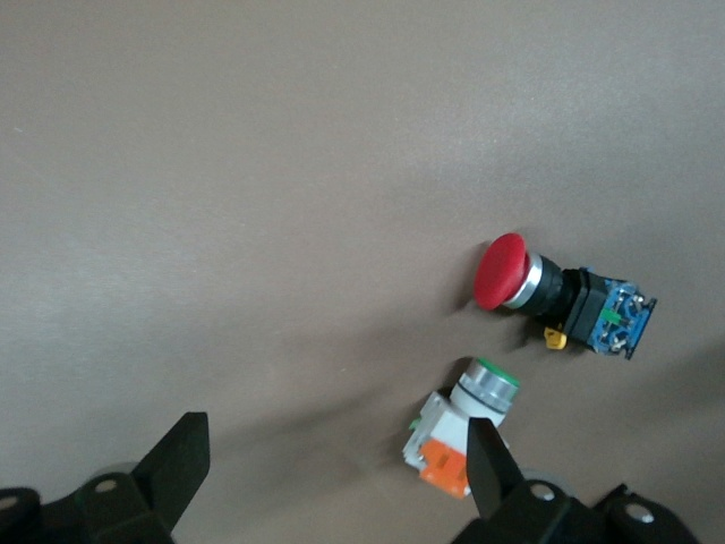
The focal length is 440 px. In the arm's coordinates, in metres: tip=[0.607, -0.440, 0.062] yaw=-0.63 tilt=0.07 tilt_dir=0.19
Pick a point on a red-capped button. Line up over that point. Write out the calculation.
Red-capped button: pixel (502, 272)
Where the gripper would land: (340, 391)
Error right in the image ≈ 0.074 m
Error up in the image ≈ 0.061 m
Image right, in the arm's axes = (cos(yaw), sin(yaw)) = (cos(-0.63), sin(-0.63)) = (0.808, -0.589)
Image up, in the arm's axes = (-sin(yaw), cos(yaw)) = (0.589, 0.808)
Move = error right · image right + error up · image up = 0.074 · (0.808, -0.589) + 0.061 · (0.589, 0.808) = (0.096, 0.006) m
Goal = tip + move = (0.607, -0.440) + (0.096, 0.006) = (0.703, -0.434) m
Length of the move = √(0.096² + 0.006²) = 0.096 m
Lined up before moving (within 0.02 m)? 0.096 ≥ 0.02, so no
